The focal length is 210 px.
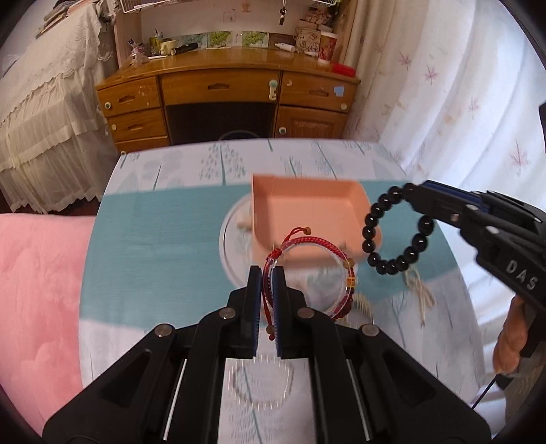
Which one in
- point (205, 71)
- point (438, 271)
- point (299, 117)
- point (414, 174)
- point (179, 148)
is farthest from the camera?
point (299, 117)

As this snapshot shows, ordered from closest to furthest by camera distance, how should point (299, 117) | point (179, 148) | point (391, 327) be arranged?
point (391, 327) → point (179, 148) → point (299, 117)

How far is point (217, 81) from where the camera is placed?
0.770 metres

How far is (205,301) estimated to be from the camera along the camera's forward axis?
26.3cm

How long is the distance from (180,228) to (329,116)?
0.940 meters

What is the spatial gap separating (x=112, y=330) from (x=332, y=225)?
40.0cm

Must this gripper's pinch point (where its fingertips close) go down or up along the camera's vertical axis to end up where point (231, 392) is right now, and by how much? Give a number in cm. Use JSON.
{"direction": "down", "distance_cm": 18.8}

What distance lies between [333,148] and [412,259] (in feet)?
1.382

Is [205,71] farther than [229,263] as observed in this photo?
Yes

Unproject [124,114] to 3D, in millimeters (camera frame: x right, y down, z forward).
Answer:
(-735, -519, 797)

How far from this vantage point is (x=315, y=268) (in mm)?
307

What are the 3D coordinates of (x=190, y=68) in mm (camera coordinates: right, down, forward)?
(-326, -626, 687)

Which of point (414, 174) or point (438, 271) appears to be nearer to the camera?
point (438, 271)

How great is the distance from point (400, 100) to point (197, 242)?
79.1cm

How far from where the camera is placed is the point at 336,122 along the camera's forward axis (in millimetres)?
987

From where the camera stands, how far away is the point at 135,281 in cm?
26.3

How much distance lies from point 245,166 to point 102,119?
106.3 centimetres

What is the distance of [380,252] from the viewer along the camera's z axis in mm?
333

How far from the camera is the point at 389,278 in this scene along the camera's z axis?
0.303 m

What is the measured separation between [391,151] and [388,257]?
1.801ft

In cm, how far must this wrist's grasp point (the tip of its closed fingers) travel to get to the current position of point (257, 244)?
13.5

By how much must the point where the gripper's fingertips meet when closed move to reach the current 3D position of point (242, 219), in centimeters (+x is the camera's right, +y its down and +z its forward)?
(-3.7, -2.9, 18.1)

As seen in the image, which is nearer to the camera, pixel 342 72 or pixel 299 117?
pixel 342 72

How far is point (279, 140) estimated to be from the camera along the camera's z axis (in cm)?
49.2

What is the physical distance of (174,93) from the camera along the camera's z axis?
0.778 metres

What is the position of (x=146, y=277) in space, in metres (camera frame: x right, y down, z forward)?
(-0.182, 0.093, 0.270)

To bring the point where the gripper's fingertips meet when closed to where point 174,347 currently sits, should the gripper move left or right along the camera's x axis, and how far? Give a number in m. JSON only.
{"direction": "left", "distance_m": 0.035}
